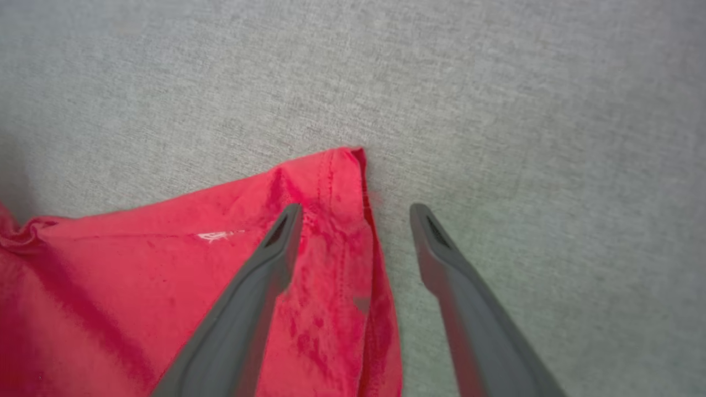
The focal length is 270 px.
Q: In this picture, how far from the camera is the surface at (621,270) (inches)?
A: 4.3 in.
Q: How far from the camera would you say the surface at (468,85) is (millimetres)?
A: 117 mm.
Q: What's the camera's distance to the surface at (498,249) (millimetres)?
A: 117 mm.
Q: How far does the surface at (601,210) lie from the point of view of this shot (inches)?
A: 4.4 in.
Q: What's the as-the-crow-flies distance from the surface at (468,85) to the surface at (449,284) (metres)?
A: 0.089 m.
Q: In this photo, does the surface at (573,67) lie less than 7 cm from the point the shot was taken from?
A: Nope.
